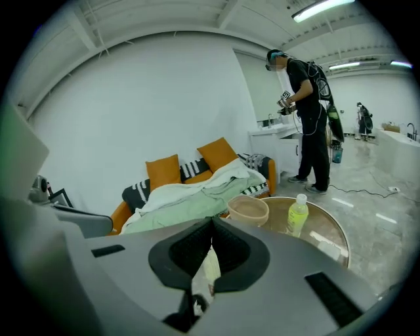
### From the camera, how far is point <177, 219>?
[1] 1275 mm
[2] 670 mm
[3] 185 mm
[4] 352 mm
[2] 670 mm

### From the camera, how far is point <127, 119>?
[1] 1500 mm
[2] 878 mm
[2] 878 mm

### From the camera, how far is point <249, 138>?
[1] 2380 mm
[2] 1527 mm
[2] 1527 mm

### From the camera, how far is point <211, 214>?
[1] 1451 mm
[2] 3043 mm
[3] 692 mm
[3] 692 mm

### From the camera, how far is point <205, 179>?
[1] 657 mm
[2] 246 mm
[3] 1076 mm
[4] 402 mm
[3] 1076 mm

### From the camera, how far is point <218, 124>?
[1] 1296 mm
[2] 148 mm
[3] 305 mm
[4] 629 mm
[1] 1296 mm

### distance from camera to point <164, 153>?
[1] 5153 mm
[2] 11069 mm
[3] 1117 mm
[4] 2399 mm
[3] 1117 mm

